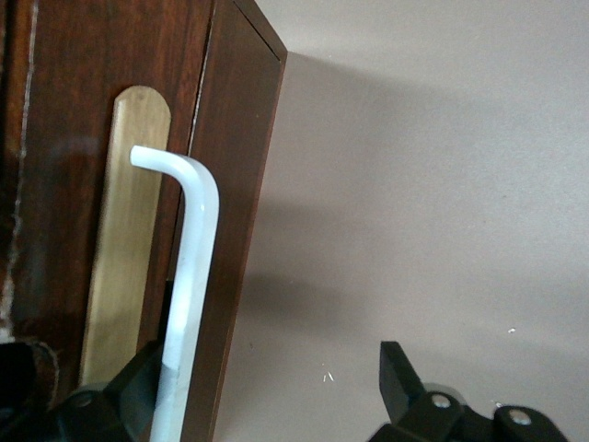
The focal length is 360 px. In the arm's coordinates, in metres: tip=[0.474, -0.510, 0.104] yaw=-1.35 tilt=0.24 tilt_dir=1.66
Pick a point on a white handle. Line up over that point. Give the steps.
White handle: at (197, 181)
Going straight down, the gripper lands at: (319, 296)
Gap right in the image ≈ -0.015 m
Gap up in the image ≈ 0.080 m
Image right, in the arm's axes = (cos(yaw), sin(yaw)) = (cos(-1.35), sin(-1.35)) = (0.219, -0.976)
Image up, in the arm's axes = (-sin(yaw), cos(yaw)) = (0.976, 0.219)
Move = gap right × image right + gap up × image up = -0.015 × (0.219, -0.976) + 0.080 × (0.976, 0.219) = (0.075, 0.032) m
Target = tip + move = (0.474, -0.510) + (0.075, 0.032) = (0.549, -0.478) m
Length of the move = √(0.075² + 0.032²) = 0.082 m
Lined up before the move (within 0.02 m)? 0.082 ≥ 0.02, so no
